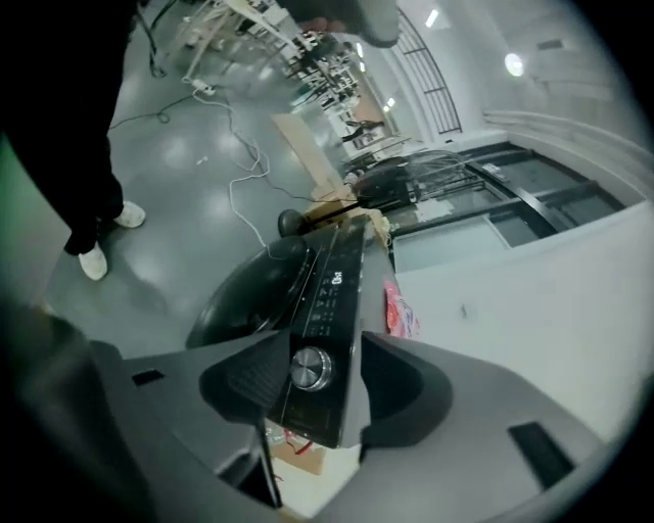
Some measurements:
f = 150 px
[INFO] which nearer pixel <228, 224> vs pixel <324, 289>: pixel <324, 289>
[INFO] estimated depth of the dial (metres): 0.20
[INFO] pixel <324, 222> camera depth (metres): 1.45
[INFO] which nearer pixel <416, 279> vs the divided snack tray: No divided snack tray in this image
